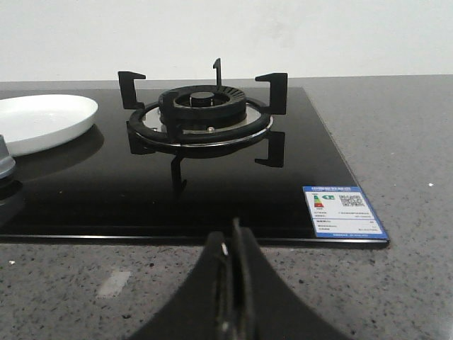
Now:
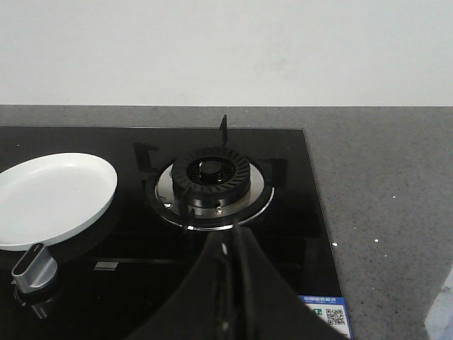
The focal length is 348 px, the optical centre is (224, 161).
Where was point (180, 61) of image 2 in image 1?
[174, 28]
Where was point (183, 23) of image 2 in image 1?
out of view
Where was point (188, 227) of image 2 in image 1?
[176, 144]
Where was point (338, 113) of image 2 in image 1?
[339, 80]
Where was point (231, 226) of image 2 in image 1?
[225, 142]
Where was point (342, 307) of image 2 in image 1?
[359, 193]
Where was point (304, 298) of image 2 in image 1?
[312, 188]
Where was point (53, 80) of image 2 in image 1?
[44, 52]
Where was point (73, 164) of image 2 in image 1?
[53, 107]
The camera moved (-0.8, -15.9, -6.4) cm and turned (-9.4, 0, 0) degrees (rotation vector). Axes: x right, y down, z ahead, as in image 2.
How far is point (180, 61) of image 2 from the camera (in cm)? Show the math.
Match in image 1: (174, 28)
Lens distortion: small
With the camera's turn undone = (174, 28) rotated by (9.4, 0, 0) degrees = (170, -42)
Disparity in y = -42 − 61 = -103 px
Pixels from centre = -42 − 161 = -203 px
Depth = (focal length × move down − pixels from centre × move ahead) / disparity = (348 × (-15.9) − (-203) × (-6.4)) / (-103) = (-5533.2 − 1299.2) / (-103) = -6832.4 / (-103) = 66.3 cm
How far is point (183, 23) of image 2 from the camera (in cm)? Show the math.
Match in image 1: out of view, so can't triangulate
Depth ≈ 62.6 cm
